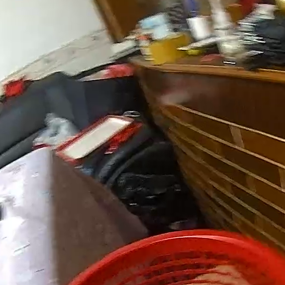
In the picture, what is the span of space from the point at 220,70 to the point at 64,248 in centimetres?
37.0

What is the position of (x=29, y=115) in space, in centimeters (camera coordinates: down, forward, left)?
(-16.8, 155.6, 59.3)

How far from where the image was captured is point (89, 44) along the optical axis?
176.8 cm

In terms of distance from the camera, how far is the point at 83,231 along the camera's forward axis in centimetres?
51.3

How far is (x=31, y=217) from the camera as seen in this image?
462 mm

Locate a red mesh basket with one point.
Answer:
[250,260]

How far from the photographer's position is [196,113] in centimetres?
67.0

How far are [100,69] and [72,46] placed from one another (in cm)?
38.2

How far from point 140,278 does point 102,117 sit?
3.870ft

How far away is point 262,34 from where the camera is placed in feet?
1.239

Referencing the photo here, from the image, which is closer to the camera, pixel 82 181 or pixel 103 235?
pixel 103 235

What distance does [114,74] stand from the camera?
1370 millimetres

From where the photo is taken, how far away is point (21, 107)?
1.567 meters

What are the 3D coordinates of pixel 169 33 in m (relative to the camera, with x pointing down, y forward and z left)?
(-0.328, 0.868, -0.076)

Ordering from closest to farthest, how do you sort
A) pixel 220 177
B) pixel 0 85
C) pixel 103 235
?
pixel 103 235 → pixel 220 177 → pixel 0 85

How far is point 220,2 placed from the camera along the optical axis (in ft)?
1.610

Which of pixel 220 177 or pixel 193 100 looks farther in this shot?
pixel 220 177

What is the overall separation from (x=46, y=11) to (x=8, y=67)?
399mm
